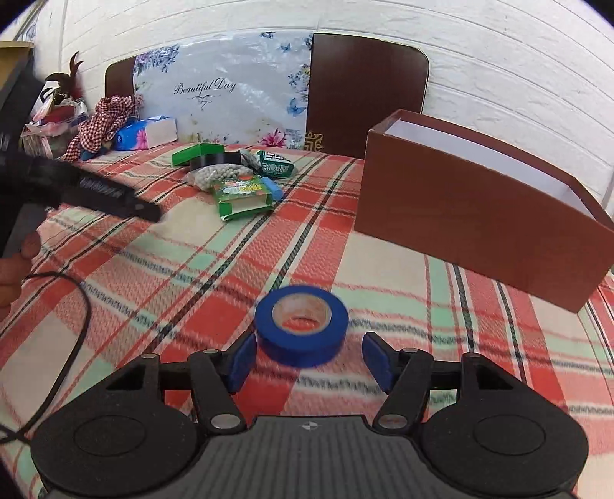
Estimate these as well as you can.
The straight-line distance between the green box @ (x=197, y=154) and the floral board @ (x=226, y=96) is 243 mm.
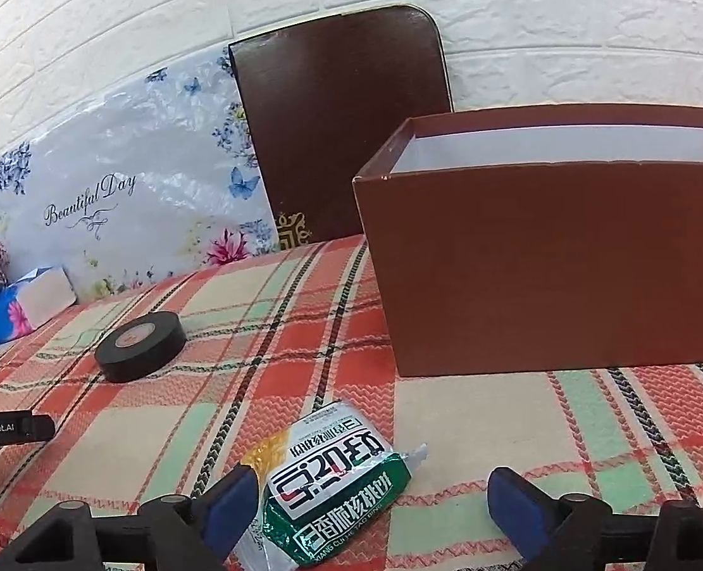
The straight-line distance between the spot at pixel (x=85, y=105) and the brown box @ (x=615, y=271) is 599 mm.
